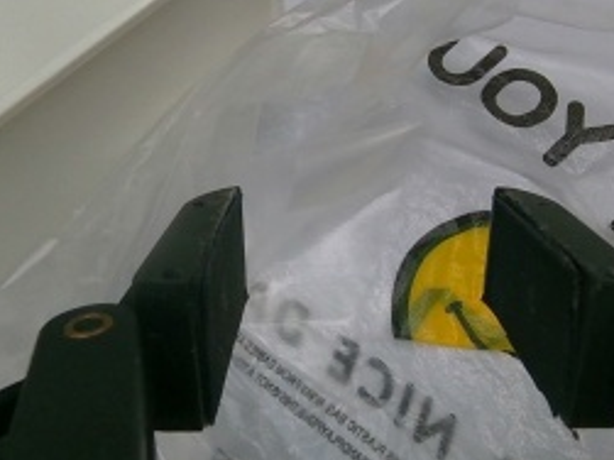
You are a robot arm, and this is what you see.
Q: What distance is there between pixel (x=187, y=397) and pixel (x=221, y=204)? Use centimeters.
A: 3.6 centimeters
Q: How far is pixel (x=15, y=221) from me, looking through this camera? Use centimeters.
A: 18.5 centimeters
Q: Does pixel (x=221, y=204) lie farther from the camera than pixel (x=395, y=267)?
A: no
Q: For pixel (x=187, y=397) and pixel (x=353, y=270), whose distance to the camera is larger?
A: pixel (x=353, y=270)
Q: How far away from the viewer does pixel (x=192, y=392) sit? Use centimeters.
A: 7.8 centimeters
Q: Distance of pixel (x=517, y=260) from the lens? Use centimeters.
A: 9.3 centimeters
